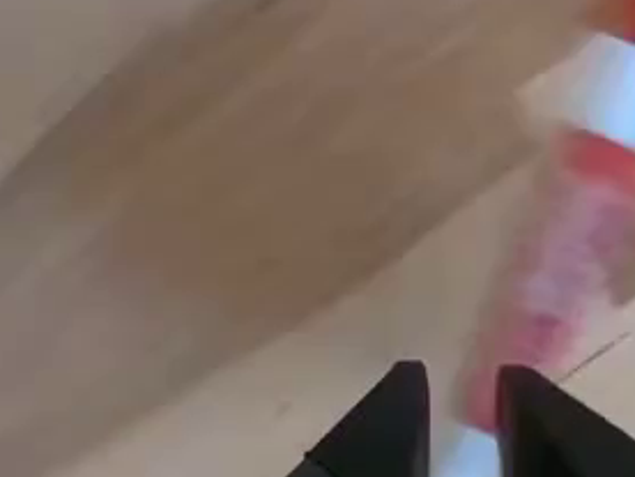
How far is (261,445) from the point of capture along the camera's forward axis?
118 mm

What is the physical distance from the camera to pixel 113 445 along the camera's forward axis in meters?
0.11

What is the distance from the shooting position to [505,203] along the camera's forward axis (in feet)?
0.34

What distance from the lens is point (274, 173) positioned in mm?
98

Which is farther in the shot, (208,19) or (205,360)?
(205,360)

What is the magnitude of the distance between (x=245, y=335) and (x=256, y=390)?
0.01 m

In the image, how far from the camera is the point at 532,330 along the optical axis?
0.12m

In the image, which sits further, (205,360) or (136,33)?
(205,360)

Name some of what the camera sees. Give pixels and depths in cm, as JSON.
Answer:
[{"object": "red marker", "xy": [610, 201], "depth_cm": 10.8}]

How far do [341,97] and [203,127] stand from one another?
0.02m

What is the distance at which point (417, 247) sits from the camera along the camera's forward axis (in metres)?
0.11

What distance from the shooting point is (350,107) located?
9.5 cm

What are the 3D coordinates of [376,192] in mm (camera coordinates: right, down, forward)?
(8, -6, 101)

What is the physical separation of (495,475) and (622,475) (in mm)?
65

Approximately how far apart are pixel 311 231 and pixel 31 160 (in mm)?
35

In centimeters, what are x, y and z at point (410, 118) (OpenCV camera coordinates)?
(1.2, -1.5, 9.7)

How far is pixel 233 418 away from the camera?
0.11m
